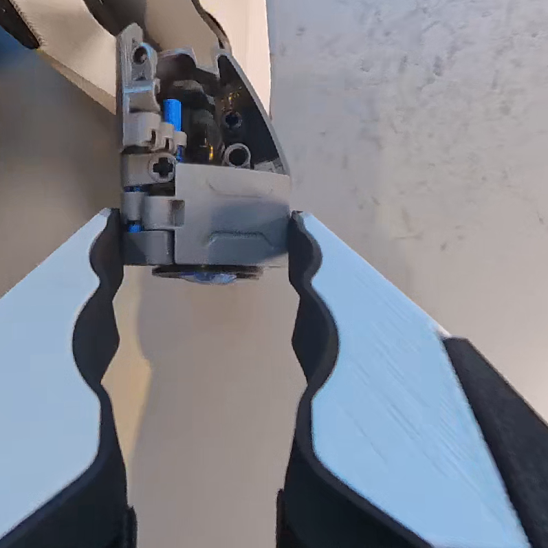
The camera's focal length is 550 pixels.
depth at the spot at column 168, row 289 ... 218 millimetres.
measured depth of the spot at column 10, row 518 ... 62 millimetres.
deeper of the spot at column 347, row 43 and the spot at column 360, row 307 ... The spot at column 347, row 43.
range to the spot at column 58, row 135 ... 214 millimetres.
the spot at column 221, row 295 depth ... 220 millimetres.
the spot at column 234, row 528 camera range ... 220 millimetres.
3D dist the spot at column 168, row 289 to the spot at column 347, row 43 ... 120 millimetres.
